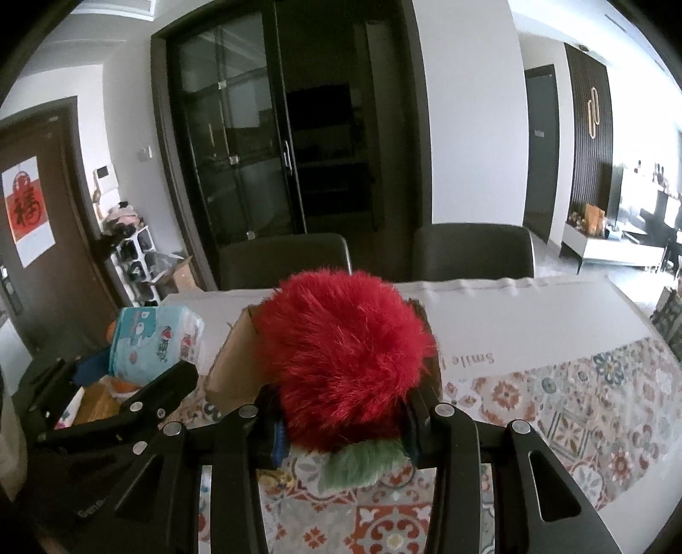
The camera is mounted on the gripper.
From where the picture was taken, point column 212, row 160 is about 1.323 m away.
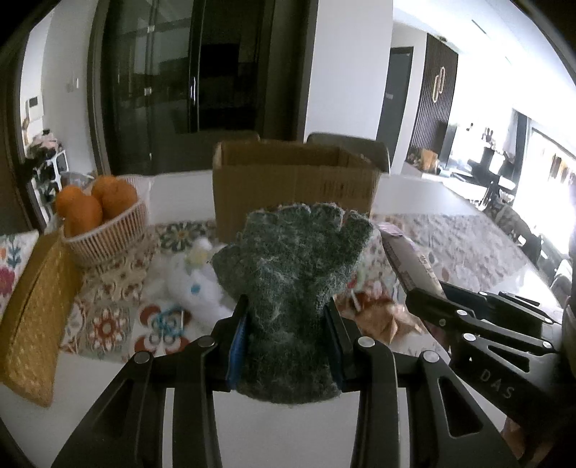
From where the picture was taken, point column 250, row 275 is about 0.112 m away.
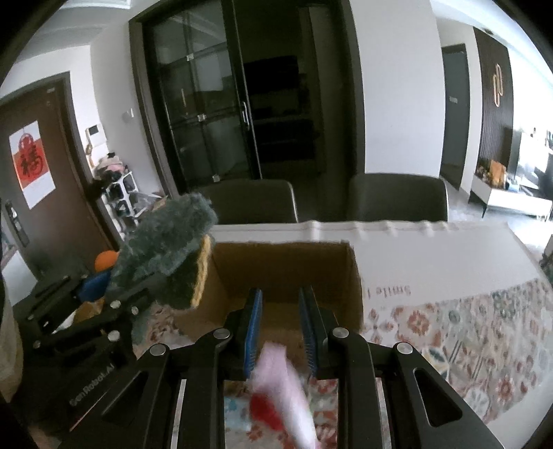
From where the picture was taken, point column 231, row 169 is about 1.538 m away.
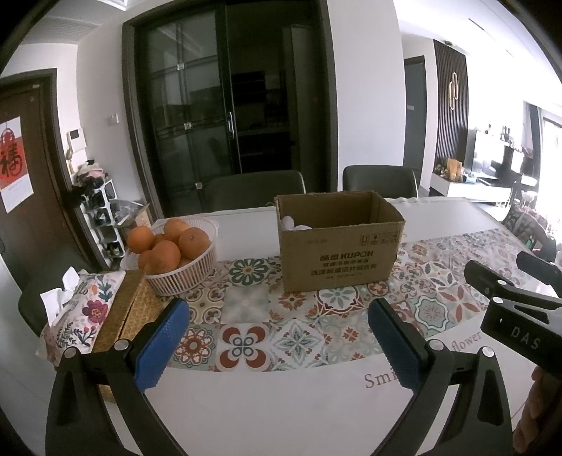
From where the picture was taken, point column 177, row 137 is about 1.422 m away.
